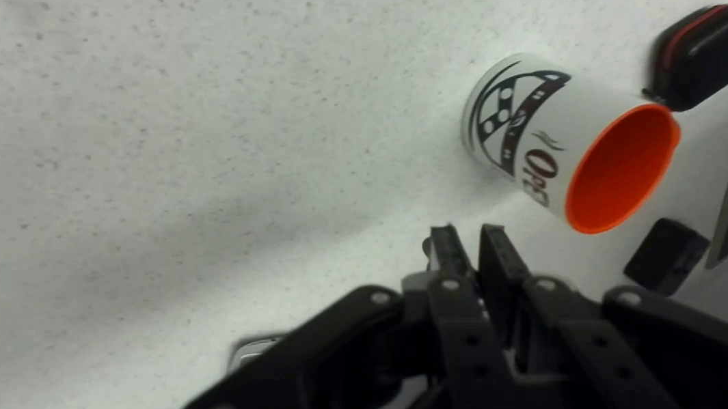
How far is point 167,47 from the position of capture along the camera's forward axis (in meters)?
0.229

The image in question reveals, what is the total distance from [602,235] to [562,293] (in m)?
0.415

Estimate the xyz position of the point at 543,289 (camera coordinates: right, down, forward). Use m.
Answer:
(0.045, 0.021, 0.125)

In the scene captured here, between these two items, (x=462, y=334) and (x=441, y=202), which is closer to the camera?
(x=462, y=334)

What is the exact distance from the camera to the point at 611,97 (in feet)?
0.837

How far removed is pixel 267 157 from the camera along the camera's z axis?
0.281 metres

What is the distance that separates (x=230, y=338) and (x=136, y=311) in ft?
0.220

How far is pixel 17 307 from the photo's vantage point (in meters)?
0.261

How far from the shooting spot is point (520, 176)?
28.1cm

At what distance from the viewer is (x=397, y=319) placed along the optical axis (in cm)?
11.8

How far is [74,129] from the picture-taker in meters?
0.229

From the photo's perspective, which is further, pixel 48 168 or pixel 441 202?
pixel 441 202

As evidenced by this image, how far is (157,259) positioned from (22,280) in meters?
0.062

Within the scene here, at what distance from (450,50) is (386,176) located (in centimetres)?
8.7

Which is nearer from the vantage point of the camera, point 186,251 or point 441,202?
point 186,251

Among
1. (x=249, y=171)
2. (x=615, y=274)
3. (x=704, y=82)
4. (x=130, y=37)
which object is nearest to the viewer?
(x=130, y=37)

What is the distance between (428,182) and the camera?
0.346 m

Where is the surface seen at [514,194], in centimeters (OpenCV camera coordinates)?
(11.9, -0.8, 39.6)

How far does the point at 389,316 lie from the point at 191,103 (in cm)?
17.5

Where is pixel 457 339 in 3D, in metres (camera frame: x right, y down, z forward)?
(0.018, 0.027, 0.098)

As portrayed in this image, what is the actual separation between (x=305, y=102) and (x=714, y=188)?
51.3 cm

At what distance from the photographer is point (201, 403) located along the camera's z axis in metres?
0.089

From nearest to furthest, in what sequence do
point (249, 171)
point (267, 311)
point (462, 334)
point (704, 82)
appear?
point (462, 334) → point (249, 171) → point (267, 311) → point (704, 82)
